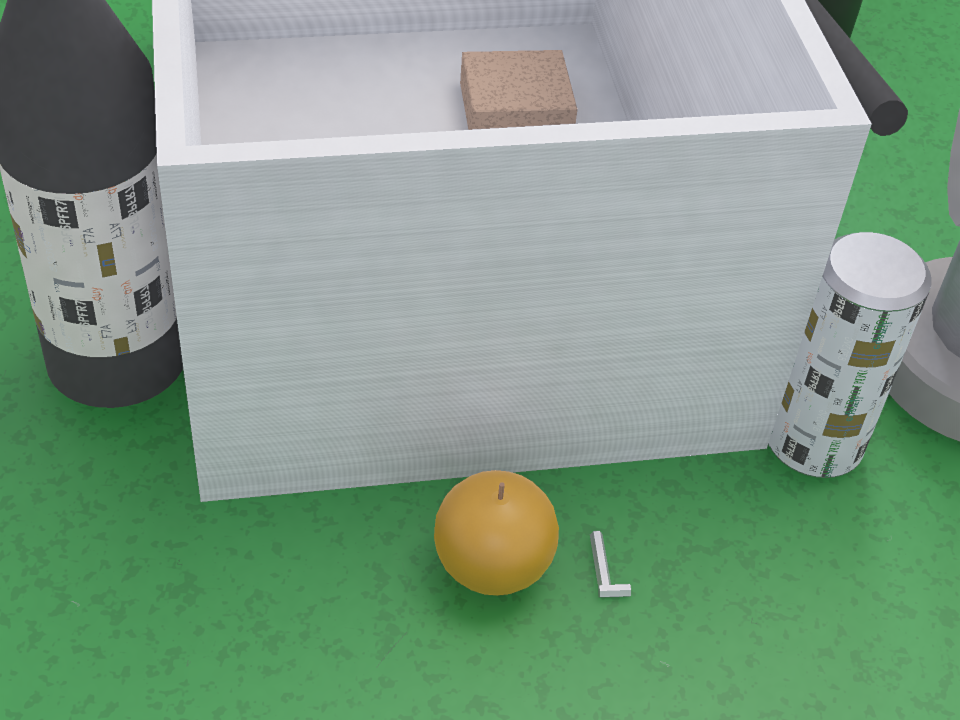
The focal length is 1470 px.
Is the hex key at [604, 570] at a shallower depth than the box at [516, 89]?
Yes.
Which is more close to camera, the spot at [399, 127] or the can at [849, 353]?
The can at [849, 353].
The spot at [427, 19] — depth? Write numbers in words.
One hundred two centimetres.
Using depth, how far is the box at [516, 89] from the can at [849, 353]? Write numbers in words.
Thirty-three centimetres.
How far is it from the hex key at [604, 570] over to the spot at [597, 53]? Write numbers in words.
Forty-three centimetres.
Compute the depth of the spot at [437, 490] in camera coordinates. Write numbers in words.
Seventy-six centimetres.
